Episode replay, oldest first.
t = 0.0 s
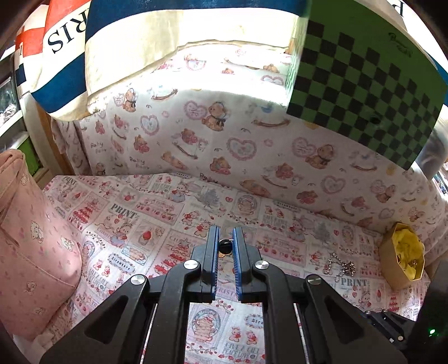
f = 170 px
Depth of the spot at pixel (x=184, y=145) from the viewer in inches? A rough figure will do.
Roughly 9 inches.
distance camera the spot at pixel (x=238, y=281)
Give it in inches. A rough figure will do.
Roughly 3 inches.
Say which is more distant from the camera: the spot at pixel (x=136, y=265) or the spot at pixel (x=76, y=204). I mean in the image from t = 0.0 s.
The spot at pixel (x=76, y=204).
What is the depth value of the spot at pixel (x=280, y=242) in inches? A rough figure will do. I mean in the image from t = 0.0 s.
Roughly 8 inches.
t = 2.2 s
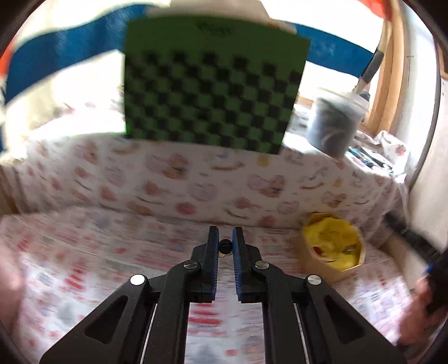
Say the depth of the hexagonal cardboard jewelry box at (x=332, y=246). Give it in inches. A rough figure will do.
Roughly 9 inches.
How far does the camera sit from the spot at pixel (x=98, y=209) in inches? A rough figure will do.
Roughly 9 inches.
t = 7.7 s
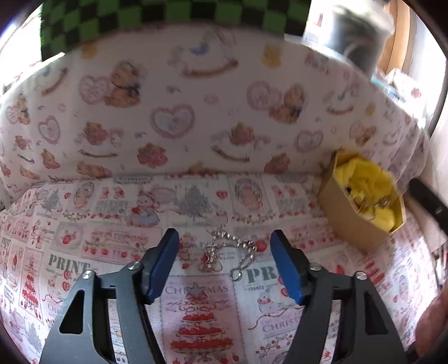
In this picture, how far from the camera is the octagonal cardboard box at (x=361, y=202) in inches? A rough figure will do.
Roughly 6 inches.
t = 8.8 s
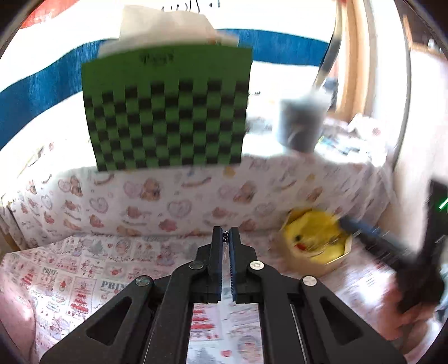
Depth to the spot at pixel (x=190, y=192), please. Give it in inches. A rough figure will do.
Roughly 9 inches.
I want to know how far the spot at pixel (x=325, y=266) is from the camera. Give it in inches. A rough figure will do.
Roughly 8 inches.
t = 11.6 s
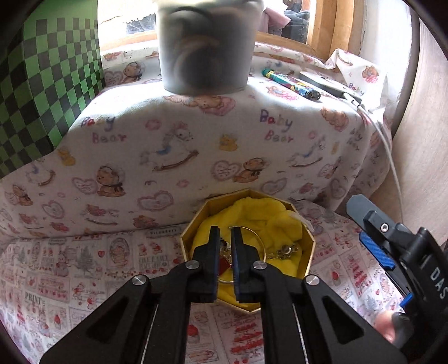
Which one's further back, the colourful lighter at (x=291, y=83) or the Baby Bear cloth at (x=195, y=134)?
The colourful lighter.
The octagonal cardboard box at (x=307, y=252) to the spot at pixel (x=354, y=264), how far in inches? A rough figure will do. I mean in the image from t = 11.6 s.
Roughly 5 inches.
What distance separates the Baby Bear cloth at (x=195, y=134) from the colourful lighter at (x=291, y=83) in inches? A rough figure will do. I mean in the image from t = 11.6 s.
Roughly 5 inches.
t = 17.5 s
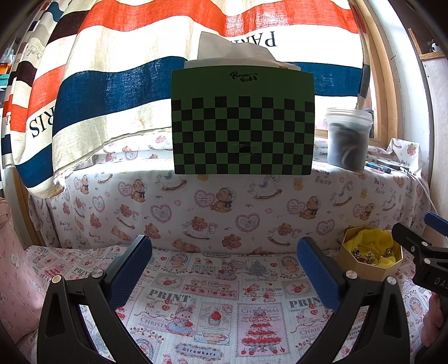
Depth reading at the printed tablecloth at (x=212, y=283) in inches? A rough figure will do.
Roughly 8 inches.
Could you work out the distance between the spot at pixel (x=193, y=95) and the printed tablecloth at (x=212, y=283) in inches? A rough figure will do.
Roughly 9 inches.
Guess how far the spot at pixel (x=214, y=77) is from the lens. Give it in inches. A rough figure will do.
Roughly 6 inches.
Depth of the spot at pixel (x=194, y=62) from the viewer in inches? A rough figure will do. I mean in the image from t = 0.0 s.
Roughly 9 inches.
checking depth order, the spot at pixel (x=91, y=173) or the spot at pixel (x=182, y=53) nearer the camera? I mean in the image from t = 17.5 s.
The spot at pixel (x=182, y=53).
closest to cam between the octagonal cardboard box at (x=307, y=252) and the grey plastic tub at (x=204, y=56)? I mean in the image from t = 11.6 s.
The grey plastic tub.
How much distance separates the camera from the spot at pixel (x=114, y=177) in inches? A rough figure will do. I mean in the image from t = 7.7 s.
Roughly 6 inches.
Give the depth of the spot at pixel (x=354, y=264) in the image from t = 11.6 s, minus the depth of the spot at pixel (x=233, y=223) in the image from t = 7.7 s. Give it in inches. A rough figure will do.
1 inch.
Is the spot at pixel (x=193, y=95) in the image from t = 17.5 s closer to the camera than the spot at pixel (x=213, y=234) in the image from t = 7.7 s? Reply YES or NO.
NO.
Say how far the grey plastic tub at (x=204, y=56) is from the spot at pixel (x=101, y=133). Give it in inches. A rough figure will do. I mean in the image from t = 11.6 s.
Roughly 3 inches.
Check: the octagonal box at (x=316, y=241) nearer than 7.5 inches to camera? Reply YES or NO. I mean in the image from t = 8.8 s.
NO.
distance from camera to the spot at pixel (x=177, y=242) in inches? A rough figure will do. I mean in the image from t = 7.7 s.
Roughly 4 inches.
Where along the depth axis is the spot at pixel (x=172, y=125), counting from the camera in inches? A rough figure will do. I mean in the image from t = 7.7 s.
Roughly 5 inches.
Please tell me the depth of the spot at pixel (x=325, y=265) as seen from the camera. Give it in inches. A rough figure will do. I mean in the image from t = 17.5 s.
Roughly 3 inches.
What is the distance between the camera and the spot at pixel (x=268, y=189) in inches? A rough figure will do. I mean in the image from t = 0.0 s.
Roughly 9 inches.
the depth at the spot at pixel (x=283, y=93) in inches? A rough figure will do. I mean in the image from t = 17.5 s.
Roughly 7 inches.
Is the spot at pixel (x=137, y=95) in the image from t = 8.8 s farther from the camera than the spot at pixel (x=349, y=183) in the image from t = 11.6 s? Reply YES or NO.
NO.
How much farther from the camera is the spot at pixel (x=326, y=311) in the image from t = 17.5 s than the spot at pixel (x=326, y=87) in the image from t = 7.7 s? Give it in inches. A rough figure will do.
1 inch.
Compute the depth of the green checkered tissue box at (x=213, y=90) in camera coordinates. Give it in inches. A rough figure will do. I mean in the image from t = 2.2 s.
Roughly 5 inches.
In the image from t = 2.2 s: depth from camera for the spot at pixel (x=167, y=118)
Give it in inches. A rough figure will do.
Roughly 6 inches.
